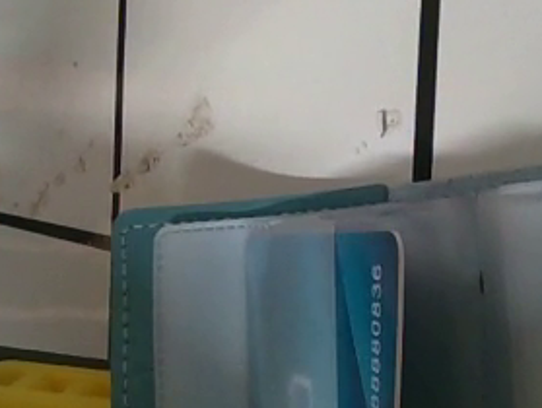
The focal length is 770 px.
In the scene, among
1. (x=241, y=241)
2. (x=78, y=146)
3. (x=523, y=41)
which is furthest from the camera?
(x=78, y=146)

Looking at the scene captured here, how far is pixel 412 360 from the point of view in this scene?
11.1 centimetres

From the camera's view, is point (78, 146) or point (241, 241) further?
point (78, 146)

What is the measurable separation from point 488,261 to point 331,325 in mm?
24

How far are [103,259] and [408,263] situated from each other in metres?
0.11

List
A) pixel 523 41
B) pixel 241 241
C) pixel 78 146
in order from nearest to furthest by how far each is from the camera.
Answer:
pixel 523 41 → pixel 241 241 → pixel 78 146

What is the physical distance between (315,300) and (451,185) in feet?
0.09

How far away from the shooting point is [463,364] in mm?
106

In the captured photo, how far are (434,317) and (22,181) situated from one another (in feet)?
0.56

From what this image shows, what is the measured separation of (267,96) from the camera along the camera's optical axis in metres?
0.15

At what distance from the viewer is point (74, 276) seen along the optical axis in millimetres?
216

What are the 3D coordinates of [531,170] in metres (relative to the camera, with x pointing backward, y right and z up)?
(-0.102, 0.036, 0.005)

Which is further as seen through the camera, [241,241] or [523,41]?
[241,241]

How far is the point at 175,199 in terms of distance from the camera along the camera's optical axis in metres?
0.17

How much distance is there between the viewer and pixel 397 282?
3.76 inches

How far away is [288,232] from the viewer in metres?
0.12

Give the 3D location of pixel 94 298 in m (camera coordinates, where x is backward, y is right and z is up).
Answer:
(-0.207, -0.045, -0.025)

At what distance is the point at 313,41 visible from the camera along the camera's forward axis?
138 millimetres

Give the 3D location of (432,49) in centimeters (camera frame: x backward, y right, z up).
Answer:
(-11.6, 2.5, 2.4)

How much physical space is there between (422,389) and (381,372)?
0.051 ft

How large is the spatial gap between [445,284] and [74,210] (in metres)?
0.13

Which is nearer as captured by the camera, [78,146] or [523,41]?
[523,41]

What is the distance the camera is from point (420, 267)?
0.11m
